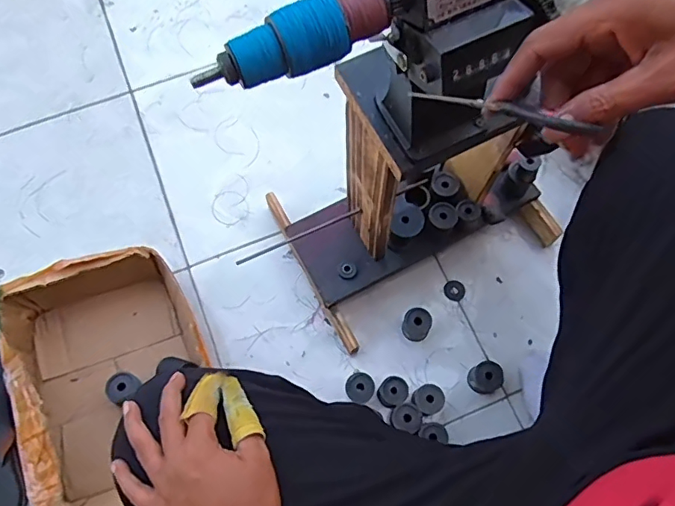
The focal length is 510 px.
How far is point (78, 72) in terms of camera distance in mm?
1020

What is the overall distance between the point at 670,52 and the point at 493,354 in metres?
0.613

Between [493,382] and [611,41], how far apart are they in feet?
1.876

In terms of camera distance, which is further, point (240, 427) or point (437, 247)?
point (437, 247)

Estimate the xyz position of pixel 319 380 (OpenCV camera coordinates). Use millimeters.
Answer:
(-29, 204, 807)

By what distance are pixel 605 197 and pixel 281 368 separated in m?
0.522

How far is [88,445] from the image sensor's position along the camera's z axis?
2.441 feet

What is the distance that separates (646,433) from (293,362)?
0.506 meters

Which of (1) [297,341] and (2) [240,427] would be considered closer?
(2) [240,427]

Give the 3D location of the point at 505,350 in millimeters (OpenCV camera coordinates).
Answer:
(271, 157, 819)

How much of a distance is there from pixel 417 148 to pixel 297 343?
1.445 ft

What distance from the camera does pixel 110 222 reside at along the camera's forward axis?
0.915 m

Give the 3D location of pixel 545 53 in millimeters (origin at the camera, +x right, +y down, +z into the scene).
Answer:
(127, -122, 310)

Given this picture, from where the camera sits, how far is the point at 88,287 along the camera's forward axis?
839 millimetres

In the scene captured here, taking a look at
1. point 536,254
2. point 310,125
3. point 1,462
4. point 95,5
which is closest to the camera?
point 1,462

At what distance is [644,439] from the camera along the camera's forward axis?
448 millimetres

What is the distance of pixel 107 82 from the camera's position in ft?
3.316

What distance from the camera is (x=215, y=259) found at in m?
0.880

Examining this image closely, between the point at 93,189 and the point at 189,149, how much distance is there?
0.188 meters

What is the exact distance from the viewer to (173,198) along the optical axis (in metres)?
0.924

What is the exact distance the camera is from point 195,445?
1.414 ft

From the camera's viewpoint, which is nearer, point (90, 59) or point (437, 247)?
point (437, 247)

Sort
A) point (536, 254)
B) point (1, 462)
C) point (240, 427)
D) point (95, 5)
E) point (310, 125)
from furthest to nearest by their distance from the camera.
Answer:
point (95, 5) > point (310, 125) > point (536, 254) > point (1, 462) > point (240, 427)
